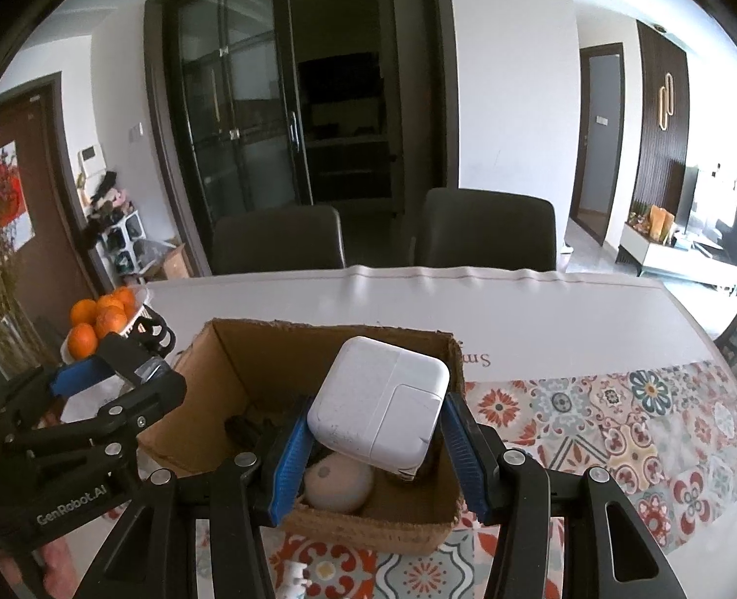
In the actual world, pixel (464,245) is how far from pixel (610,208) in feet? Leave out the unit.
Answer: 8.2
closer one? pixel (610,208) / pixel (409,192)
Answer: pixel (409,192)
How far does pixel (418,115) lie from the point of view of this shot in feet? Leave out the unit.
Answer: 4.2
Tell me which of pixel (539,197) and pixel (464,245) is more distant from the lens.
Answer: pixel (539,197)
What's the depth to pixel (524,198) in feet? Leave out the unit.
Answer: 2.2
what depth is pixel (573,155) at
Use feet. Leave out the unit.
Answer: 3.5
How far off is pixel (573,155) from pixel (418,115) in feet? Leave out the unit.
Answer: 2.6
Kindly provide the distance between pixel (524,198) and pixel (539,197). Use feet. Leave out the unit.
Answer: 2.4
